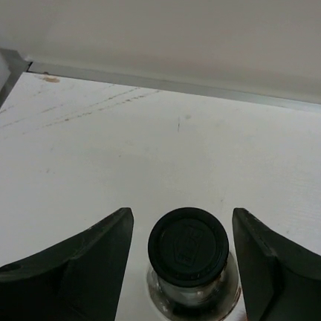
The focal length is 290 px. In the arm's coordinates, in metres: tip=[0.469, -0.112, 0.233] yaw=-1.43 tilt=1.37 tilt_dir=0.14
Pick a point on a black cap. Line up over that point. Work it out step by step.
Black cap: pixel (187, 247)
Where the gripper would land: (185, 283)
Offset right in the image ≈ 0.003 m
Offset up in the image ≈ -0.026 m (measured parallel to the ground, though from here the point appears above the landing spot)
Image right, in the arm's axes = (cos(yaw), sin(yaw)) = (cos(-1.43), sin(-1.43)) = (0.140, -0.990)
Image up, in the arm's axes = (-sin(yaw), cos(yaw)) = (0.990, 0.140)
Move = offset right × image right + offset up × image up = 0.003 × (0.140, -0.990) + (-0.026) × (0.990, 0.140) = (-0.025, -0.007) m
New position = tip + move = (0.469, -0.112) + (-0.025, -0.007) = (0.444, -0.119) m
Distance to move = √((-0.025)² + (-0.007)²) = 0.026 m
Lined up to begin with (within 0.02 m)? 0.026 ≥ 0.02, so no
